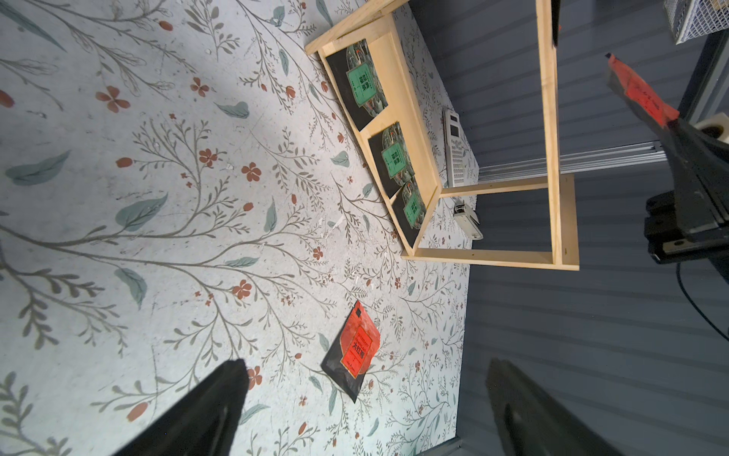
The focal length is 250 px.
camera proximity the spot at (101, 441) vs the spot at (609, 147)	spot at (101, 441)
the spot at (323, 219) distance to camera (centimetres)	29.5
camera-to-spot at (385, 114) distance (centimetres)	36.0
